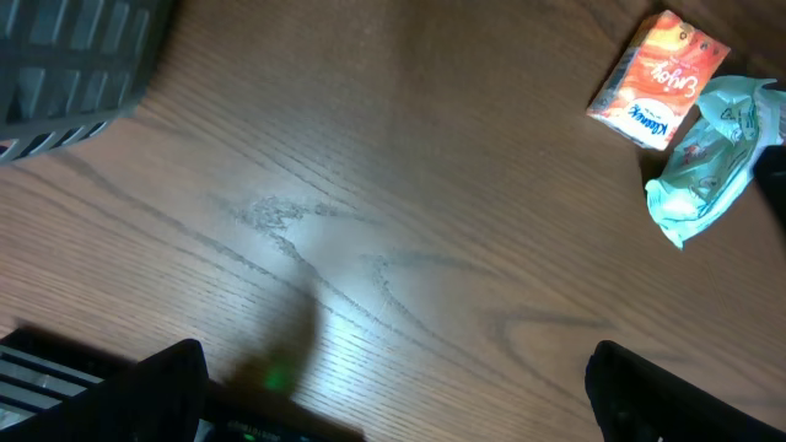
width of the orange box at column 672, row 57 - 5.4 cm
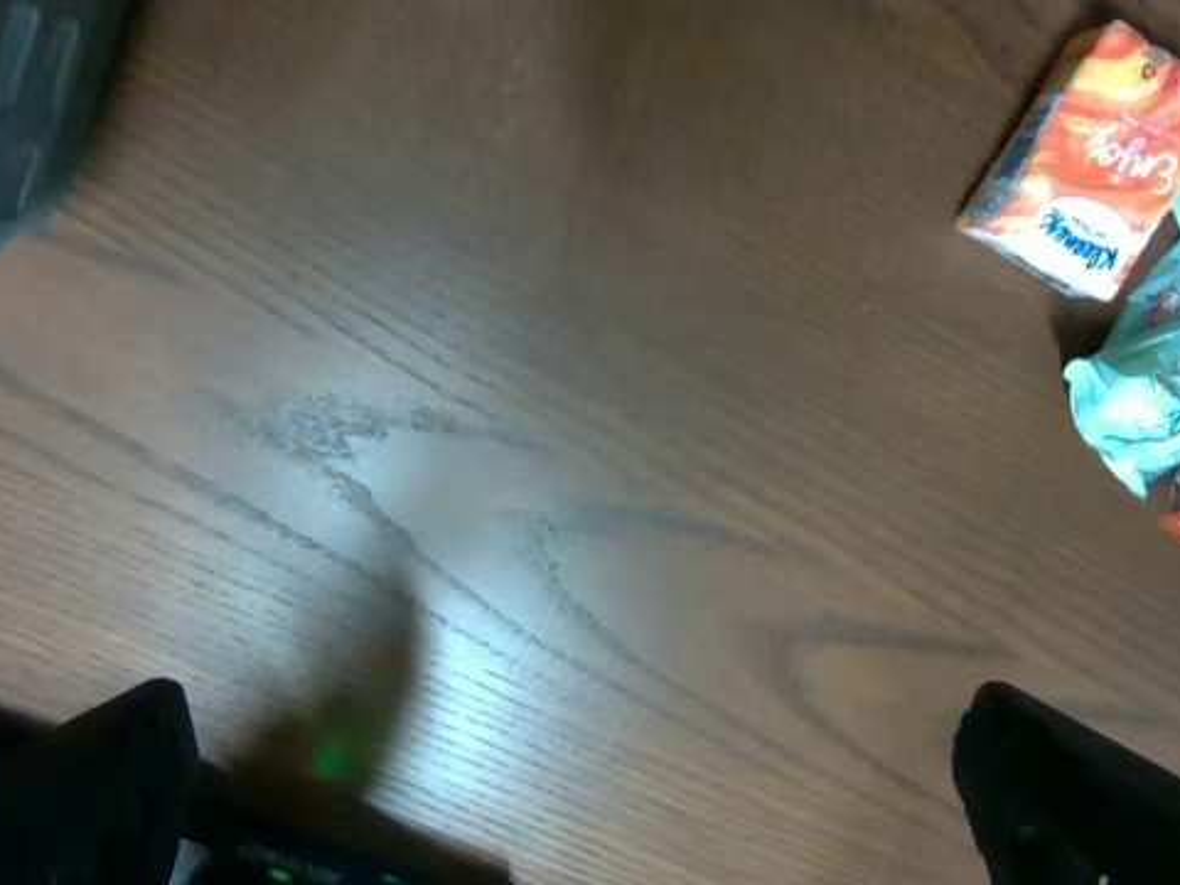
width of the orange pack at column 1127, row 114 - 5.4 cm
